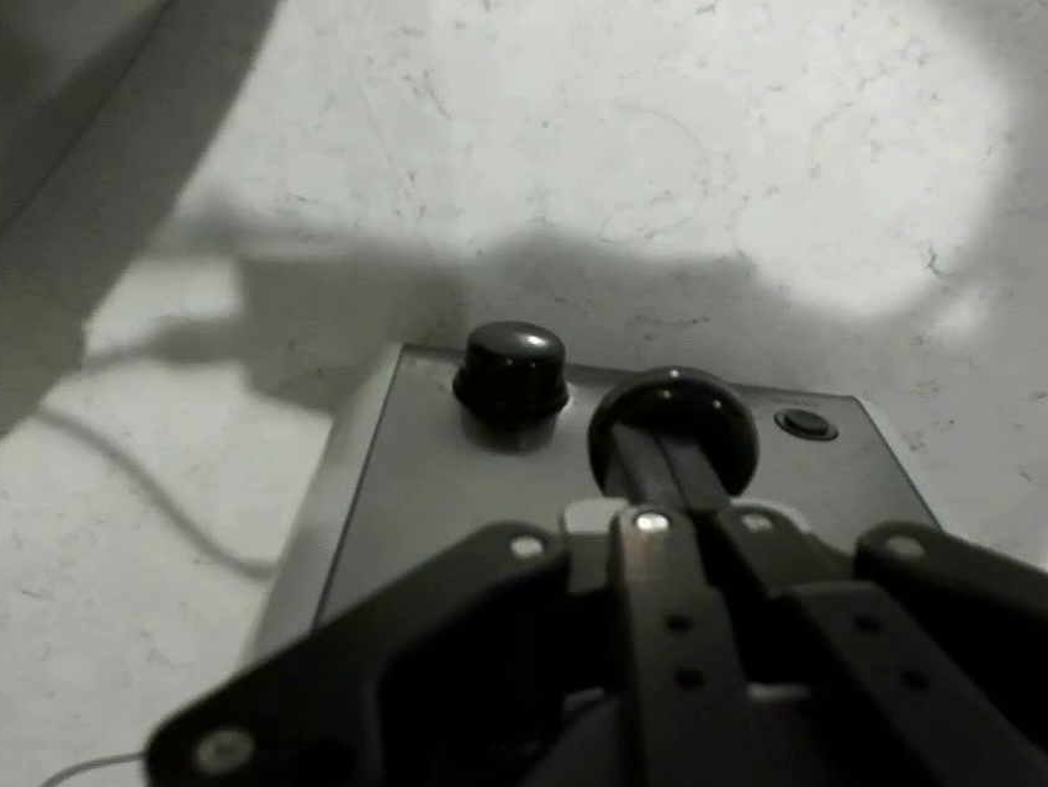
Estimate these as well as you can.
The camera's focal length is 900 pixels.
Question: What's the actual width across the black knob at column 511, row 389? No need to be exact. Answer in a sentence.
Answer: From the image, the width of the black knob at column 511, row 389 is estimated at 26 mm.

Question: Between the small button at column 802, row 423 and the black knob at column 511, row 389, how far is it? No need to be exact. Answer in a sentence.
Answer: The small button at column 802, row 423 lies at a distance from the black knob at column 511, row 389 of about 77 mm.

